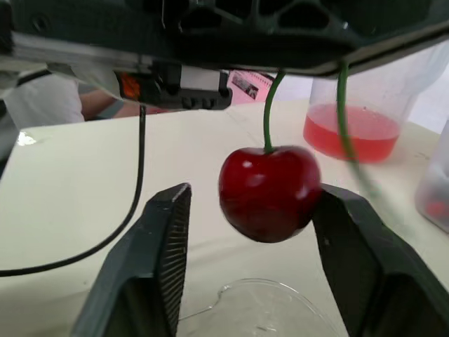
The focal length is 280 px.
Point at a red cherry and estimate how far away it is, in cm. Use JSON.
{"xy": [270, 191], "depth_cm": 7.8}
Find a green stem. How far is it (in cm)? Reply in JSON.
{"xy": [269, 149], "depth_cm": 8.8}
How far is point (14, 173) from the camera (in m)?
0.396
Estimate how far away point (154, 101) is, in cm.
9.4
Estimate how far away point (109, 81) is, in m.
0.103
